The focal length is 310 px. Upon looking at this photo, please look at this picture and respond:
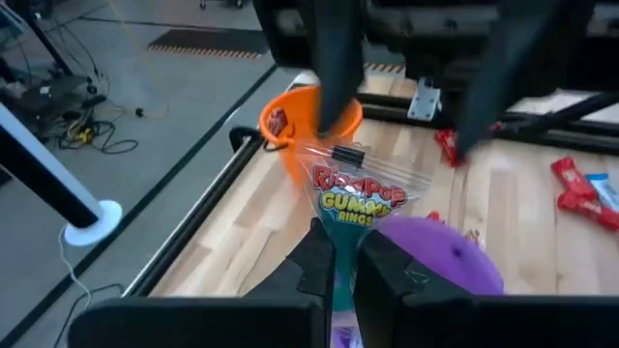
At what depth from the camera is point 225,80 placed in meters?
2.684

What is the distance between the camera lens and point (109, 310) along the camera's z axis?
1.40 inches

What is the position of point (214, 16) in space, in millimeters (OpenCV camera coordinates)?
(-1203, -1969, 3826)

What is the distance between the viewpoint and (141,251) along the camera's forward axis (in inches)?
61.84

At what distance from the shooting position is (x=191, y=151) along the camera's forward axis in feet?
6.813

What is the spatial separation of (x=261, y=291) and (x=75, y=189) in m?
1.928

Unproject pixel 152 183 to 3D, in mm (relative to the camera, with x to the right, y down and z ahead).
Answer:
(-983, 39, 1918)

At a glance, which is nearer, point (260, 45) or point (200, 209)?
point (200, 209)

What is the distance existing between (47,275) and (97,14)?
173.02 inches

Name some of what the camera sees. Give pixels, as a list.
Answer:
- clear packet (353, 198)

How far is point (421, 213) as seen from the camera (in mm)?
512

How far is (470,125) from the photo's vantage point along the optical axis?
4.00 inches

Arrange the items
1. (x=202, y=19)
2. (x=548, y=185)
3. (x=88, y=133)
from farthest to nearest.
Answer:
(x=202, y=19), (x=88, y=133), (x=548, y=185)

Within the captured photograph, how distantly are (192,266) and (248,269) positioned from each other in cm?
9.3

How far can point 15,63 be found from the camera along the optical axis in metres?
2.959

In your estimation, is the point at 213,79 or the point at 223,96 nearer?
the point at 223,96

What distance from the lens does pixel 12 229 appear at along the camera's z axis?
70.77 inches

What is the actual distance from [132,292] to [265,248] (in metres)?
0.207
